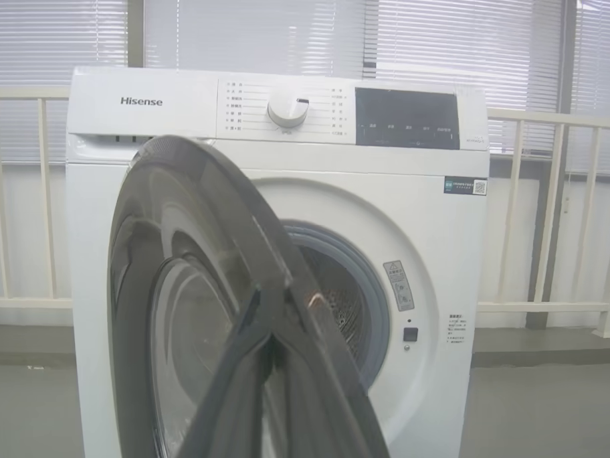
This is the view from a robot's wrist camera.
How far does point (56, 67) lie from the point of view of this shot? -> 39.2 inches.
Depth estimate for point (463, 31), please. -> 46.7 inches.
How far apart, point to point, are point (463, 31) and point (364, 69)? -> 15.2 inches.
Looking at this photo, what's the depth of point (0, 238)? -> 39.6 inches.
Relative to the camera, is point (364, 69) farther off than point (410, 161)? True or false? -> True.
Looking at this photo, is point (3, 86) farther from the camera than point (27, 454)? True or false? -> True.
